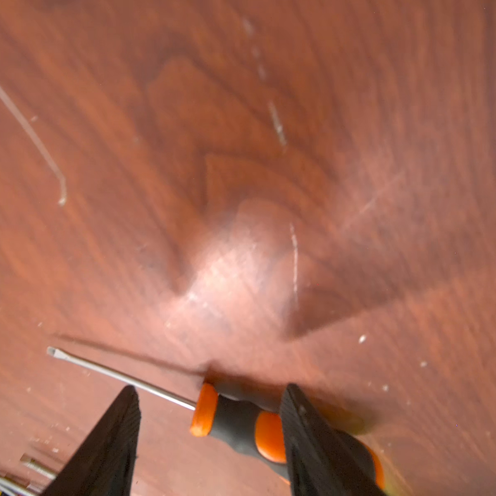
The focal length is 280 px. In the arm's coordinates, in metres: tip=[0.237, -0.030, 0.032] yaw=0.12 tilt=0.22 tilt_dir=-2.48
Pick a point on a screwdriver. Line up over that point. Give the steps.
Screwdriver: pixel (237, 423)
Where the gripper would land: (218, 345)
Gap right in the image: about 0.010 m
Gap up in the image: about -0.022 m
Image right, in the arm's axes = (cos(yaw), sin(yaw)) = (cos(0.12), sin(0.12)) = (0.993, 0.120)
Image up, in the arm's axes = (-sin(yaw), cos(yaw)) = (-0.120, 0.993)
Move = gap right * image right + gap up * image up = 0.010 * (0.993, 0.120) + (-0.022) * (-0.120, 0.993) = (0.013, -0.021) m
New position = tip + move = (0.237, -0.030) + (0.013, -0.021) = (0.250, -0.051) m
Length of the move = sqrt(0.013^2 + (-0.021)^2) = 0.025 m
Lined up before moving (within 0.02 m)? 0.025 >= 0.02, so no
